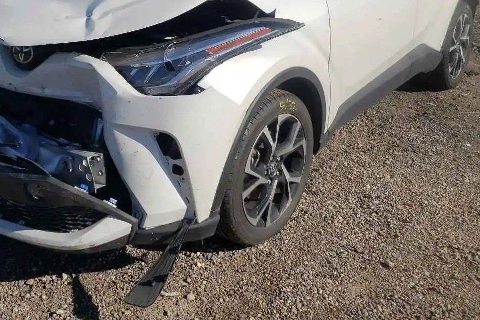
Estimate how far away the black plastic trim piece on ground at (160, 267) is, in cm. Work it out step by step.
Endpoints: (191, 221), (127, 303)
Physical size ≈ 41.6 cm
Size in pixels = √((191 - 127)² + (303 - 221)²) = 104 px
Focal length ≈ 610 px
Distance from the camera = focal length · physical size / size in pixels = 610 · 41.6 / 104 = 244.0 cm
